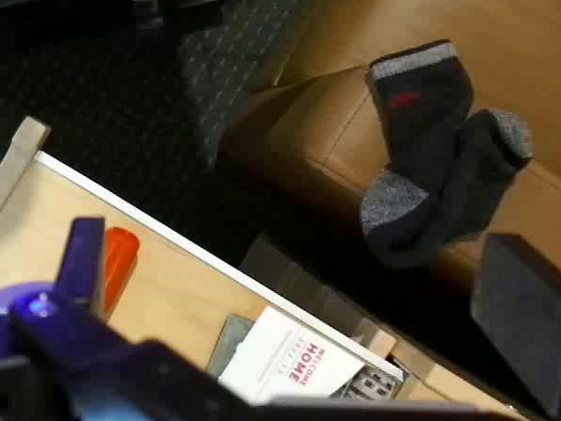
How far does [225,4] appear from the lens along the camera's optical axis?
1252 mm

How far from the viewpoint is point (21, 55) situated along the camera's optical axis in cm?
119.1

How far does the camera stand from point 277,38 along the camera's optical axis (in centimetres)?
127.5

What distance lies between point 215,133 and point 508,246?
1139 millimetres

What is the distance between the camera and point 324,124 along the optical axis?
30.14 inches

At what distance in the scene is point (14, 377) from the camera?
108 millimetres

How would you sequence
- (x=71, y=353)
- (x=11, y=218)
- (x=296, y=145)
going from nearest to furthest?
(x=71, y=353), (x=11, y=218), (x=296, y=145)

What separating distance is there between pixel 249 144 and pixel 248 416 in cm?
85.4

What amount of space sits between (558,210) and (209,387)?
678 mm

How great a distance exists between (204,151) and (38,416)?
3.856 feet

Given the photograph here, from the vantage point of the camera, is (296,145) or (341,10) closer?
(296,145)

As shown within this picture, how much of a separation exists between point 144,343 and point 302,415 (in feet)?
0.077

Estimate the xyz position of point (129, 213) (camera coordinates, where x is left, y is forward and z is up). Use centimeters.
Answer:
(12.3, 55.1, -0.3)

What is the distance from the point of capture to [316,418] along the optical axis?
95mm

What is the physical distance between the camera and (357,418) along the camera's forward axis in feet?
0.323

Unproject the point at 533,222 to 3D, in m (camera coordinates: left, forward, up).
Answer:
(-0.236, 0.705, -0.010)

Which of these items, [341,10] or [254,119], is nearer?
[341,10]

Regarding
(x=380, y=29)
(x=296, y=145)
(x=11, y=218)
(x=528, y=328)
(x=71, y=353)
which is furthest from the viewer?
(x=380, y=29)

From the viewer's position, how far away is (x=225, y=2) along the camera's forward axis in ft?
4.106

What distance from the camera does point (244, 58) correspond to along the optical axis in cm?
126.8

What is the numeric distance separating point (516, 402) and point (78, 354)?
1.882 feet

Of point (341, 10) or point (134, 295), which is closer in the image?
point (134, 295)

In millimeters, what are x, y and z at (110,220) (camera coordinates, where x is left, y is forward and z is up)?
(138, 548, -9)
